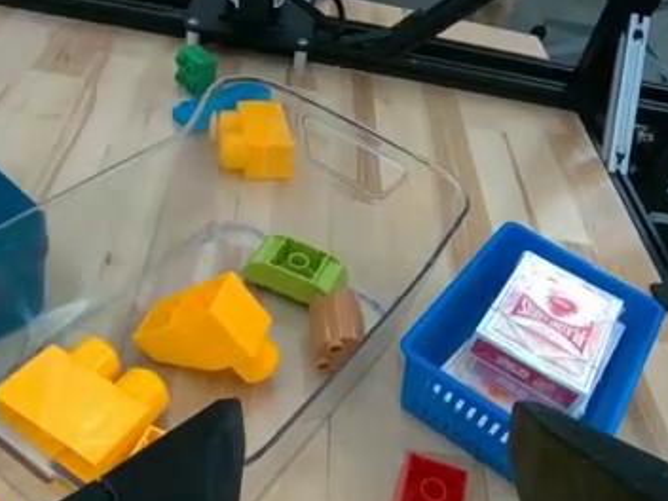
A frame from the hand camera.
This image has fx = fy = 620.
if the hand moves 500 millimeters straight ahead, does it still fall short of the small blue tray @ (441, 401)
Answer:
no
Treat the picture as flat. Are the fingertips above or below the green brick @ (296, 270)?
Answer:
below
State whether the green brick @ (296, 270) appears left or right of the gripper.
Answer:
left
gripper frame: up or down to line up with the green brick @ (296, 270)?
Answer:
down
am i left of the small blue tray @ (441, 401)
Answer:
yes
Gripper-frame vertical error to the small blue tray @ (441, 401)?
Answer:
down: 9.8 centimeters
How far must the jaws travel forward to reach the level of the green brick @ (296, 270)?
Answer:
28.2 centimeters
